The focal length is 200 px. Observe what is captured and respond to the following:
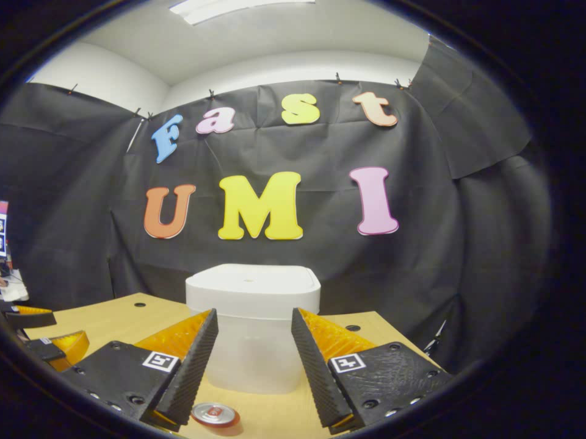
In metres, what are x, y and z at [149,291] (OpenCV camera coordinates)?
(-0.739, 0.440, 0.760)

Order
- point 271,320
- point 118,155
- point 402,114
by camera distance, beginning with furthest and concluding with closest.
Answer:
point 118,155
point 402,114
point 271,320

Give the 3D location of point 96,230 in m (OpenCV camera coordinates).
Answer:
(-1.098, 0.058, 0.677)

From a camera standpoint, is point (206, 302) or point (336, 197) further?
point (336, 197)

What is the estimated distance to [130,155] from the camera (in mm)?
882

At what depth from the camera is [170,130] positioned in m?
0.921

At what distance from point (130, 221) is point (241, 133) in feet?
2.678

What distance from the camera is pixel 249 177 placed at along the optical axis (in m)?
0.818

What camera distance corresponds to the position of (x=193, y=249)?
2.543 ft

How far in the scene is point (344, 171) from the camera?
0.773 m

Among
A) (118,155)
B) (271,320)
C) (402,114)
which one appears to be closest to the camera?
(271,320)

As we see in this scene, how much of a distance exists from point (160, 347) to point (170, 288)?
3.006 feet

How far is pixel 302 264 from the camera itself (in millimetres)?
735

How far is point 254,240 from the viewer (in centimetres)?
77.2

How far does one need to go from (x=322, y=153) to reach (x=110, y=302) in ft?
4.049

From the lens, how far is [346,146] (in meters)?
0.789

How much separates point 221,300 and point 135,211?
0.988 meters

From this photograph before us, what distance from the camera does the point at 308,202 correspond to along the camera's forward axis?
2.545ft

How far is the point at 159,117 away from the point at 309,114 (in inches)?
41.42

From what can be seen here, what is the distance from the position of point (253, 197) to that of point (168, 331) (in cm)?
74.7

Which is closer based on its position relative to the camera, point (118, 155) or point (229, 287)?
point (229, 287)

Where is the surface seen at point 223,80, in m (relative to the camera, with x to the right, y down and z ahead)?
(-0.586, -1.574, 1.357)

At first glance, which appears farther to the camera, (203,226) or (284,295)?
(203,226)
